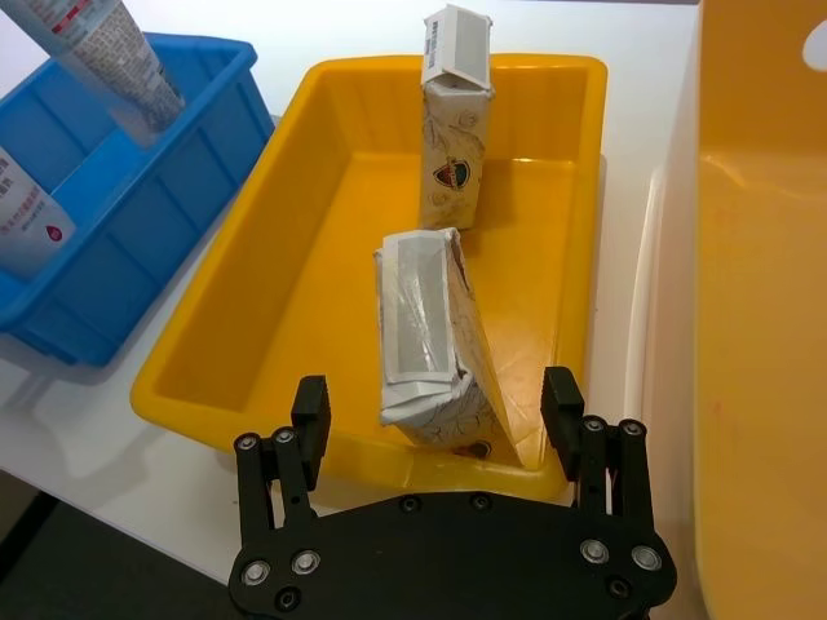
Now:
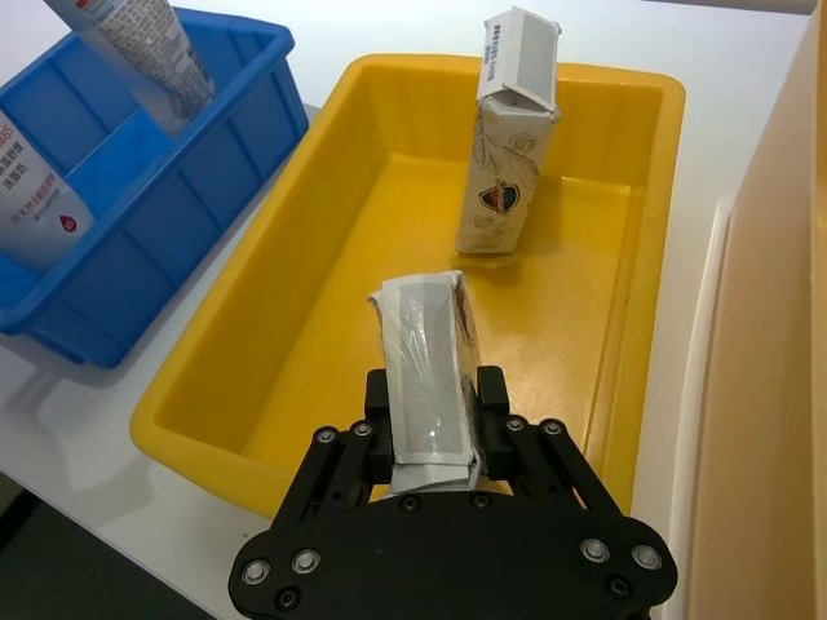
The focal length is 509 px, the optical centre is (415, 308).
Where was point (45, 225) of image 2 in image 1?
[32, 235]
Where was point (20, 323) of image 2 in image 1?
[12, 322]
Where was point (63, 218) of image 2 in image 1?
[49, 229]
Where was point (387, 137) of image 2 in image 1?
[348, 134]
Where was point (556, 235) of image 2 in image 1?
[508, 211]
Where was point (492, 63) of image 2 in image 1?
[433, 53]
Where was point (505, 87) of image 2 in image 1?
[445, 71]
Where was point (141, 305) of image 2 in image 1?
[128, 305]
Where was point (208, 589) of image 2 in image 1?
[208, 554]
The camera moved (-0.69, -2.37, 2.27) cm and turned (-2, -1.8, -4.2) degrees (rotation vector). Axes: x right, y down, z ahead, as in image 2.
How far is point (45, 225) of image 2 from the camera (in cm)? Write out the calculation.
Match in image 1: (32, 235)
Lens distortion: small
Corrected for the turn = (32, 235) rotated by (2, 1.8, 4.2) degrees = (61, 192)
Parallax in y = 192 - 225 = -33 px
Pixels from centre = 192 - 308 = -116 px
Depth = (focal length × move down - pixels from centre × move ahead) / parallax = (509 × (-2.37) - (-116) × 2.27) / (-33) = (-1206.33 - (-263.32)) / (-33) = -943.01 / (-33) = 28.6 cm
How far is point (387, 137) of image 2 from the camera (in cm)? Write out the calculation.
Match in image 1: (348, 134)
Lens distortion: small
Corrected for the turn = (348, 134) rotated by (2, 1.8, 4.2) degrees = (377, 111)
Parallax in y = 111 - 137 = -26 px
Pixels from centre = 111 - 308 = -197 px
Depth = (focal length × move down - pixels from centre × move ahead) / parallax = (509 × (-2.37) - (-197) × 2.27) / (-26) = (-1206.33 - (-447.19)) / (-26) = -759.14 / (-26) = 29.2 cm
